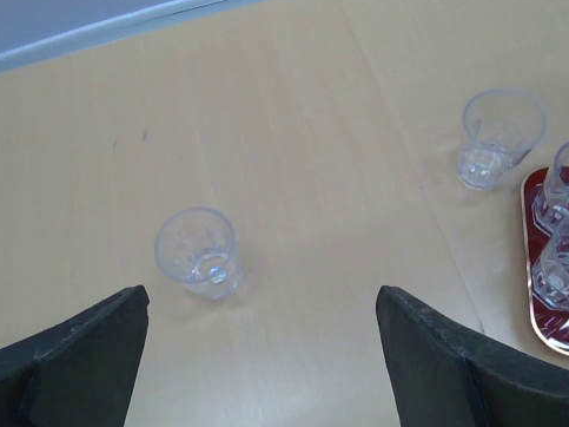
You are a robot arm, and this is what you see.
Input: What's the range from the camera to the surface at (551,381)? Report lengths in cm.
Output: 7.0 cm
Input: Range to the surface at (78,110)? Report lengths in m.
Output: 0.524 m
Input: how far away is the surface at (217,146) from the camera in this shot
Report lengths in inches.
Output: 18.8 in
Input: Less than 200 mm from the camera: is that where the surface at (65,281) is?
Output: Nope
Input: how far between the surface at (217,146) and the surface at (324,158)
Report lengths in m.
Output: 0.111 m
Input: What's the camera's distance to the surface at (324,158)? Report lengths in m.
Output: 0.457 m
